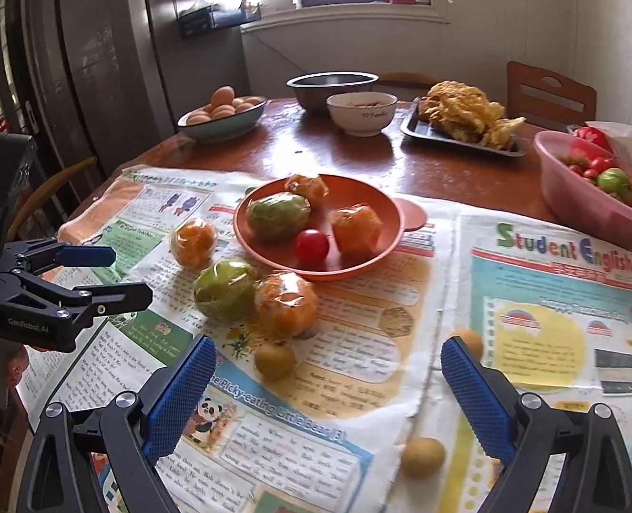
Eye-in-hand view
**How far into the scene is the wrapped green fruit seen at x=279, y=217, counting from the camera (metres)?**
Its depth is about 0.240 metres.

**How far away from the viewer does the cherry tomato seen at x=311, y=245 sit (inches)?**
Approximately 8.9 inches.

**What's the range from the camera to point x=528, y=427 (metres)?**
Depth: 0.051 metres.

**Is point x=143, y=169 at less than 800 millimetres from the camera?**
Yes.

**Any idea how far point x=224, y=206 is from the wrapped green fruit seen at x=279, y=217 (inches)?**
approx 4.4 inches

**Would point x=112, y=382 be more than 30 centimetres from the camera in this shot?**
No.

